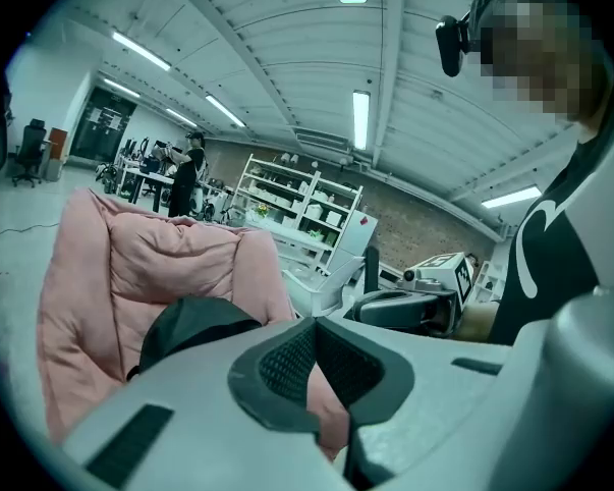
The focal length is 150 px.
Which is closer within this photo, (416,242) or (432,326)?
(432,326)

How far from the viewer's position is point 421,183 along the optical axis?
3096 millimetres

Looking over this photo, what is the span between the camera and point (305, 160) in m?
3.647

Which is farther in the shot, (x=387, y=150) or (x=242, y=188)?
(x=242, y=188)

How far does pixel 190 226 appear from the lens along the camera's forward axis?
0.394 m

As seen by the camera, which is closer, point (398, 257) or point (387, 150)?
point (387, 150)

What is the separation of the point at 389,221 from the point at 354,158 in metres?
1.721

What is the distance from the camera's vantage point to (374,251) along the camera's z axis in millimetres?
1113

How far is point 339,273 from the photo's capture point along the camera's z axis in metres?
0.950

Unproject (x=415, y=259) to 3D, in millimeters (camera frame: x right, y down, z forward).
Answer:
(2639, 343, 3245)

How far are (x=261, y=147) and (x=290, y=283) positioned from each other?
4889mm

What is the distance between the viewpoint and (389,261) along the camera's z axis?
341.0cm

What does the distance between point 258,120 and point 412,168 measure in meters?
4.069

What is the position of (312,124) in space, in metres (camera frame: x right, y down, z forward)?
(0.098, -2.738, 2.941)

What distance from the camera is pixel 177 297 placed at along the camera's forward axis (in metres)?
0.350

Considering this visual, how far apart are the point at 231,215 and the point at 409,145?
13.541 ft

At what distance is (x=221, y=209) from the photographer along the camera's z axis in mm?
3938
